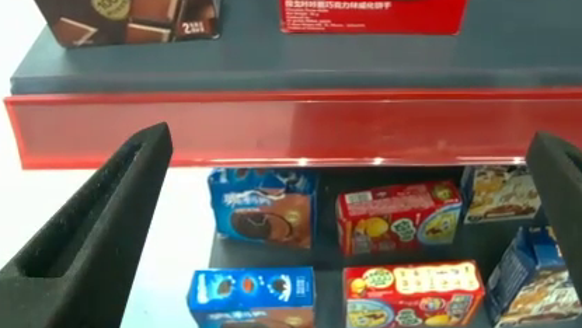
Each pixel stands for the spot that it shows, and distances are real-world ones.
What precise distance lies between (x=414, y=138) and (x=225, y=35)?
11.8 cm

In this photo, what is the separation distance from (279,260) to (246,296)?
4.41 inches

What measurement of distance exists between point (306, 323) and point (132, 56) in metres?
0.36

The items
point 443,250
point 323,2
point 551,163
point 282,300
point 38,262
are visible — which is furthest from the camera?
point 443,250

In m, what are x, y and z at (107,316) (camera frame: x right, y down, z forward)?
(-0.036, 0.030, 0.091)

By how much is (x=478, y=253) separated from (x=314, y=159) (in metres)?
0.44

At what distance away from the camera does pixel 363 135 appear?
23.8 cm

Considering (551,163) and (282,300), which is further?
(282,300)

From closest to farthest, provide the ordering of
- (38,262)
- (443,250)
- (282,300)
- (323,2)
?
(38,262), (323,2), (282,300), (443,250)

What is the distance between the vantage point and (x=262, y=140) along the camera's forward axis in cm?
24.2

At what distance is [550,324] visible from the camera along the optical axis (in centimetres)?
52.1

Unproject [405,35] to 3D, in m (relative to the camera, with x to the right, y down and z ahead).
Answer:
(0.062, -0.070, 0.247)

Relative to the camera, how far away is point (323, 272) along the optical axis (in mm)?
586

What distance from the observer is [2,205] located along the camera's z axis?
146.6 cm

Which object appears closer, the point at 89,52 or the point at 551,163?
the point at 551,163

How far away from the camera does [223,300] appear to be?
49.5 centimetres

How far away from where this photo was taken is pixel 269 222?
59.3 centimetres

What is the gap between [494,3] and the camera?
26.1cm

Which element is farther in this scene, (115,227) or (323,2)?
(323,2)

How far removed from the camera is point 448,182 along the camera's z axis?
567 mm

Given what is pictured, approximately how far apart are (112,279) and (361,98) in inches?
6.40

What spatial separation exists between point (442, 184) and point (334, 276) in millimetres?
179

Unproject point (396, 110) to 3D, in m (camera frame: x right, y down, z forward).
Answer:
(0.053, -0.027, 0.230)
